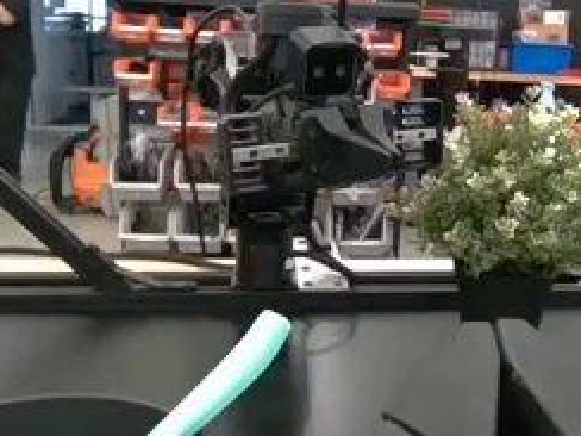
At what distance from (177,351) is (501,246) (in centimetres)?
27.5

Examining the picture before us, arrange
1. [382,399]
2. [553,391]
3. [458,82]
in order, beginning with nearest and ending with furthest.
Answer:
[553,391]
[382,399]
[458,82]

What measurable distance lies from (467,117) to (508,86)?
3.05 meters

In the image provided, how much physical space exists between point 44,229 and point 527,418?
70.5 centimetres

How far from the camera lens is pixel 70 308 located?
0.74m

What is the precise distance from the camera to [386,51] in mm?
2282

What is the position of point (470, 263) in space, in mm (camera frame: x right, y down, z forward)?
(138, 34, 570)

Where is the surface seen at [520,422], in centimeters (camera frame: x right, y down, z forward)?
(2.5, 2.2, 8.1)

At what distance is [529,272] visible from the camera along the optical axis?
0.57m

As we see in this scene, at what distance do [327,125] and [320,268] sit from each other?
0.27 metres

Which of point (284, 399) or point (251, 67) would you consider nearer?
point (284, 399)

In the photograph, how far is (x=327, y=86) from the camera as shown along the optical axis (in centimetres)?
59.4

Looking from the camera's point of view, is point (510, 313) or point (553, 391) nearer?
point (553, 391)

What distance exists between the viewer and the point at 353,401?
55.6cm

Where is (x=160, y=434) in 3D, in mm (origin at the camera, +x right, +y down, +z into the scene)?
(-52, 90, 333)

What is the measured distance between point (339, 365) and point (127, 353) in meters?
0.17

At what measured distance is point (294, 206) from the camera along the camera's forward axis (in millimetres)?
752

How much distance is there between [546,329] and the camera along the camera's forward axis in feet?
2.23

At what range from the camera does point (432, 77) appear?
8.774ft

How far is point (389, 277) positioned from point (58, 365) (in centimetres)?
32.6

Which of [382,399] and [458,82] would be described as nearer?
[382,399]

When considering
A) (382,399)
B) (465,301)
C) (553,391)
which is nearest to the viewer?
(553,391)

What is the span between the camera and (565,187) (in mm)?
555
